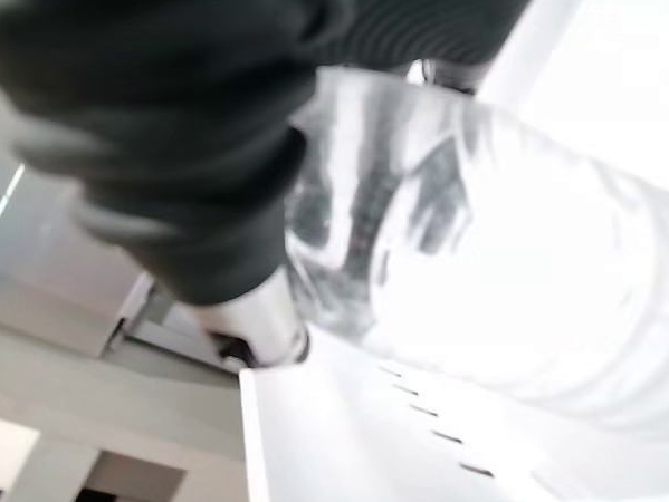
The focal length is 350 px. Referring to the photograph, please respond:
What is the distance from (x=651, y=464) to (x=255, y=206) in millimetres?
168

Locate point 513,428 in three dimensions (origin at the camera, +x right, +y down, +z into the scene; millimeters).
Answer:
(70, 70, 139)

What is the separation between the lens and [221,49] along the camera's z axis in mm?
49

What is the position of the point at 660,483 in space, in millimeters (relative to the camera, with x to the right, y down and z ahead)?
(114, 81, 122)

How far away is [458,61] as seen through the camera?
0.096 meters

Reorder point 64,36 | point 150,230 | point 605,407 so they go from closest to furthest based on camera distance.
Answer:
1. point 64,36
2. point 150,230
3. point 605,407

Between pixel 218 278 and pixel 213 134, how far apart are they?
0.036 metres

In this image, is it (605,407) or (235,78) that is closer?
(235,78)

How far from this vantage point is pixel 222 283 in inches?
3.22

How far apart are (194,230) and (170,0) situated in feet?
0.123

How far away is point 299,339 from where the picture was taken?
0.110m

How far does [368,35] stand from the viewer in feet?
0.251

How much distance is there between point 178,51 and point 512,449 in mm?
156

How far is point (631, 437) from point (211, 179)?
16.5 cm

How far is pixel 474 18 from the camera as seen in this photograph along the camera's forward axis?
0.080 meters

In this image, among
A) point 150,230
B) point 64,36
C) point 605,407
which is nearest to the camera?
point 64,36

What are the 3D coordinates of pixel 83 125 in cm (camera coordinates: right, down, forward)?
(-3.9, -1.9, 5.4)

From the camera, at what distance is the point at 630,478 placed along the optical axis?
12.5cm

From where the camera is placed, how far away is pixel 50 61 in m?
0.047

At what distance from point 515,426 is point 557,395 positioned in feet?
0.111

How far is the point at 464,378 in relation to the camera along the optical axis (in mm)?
120

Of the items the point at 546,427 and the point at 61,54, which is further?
the point at 546,427
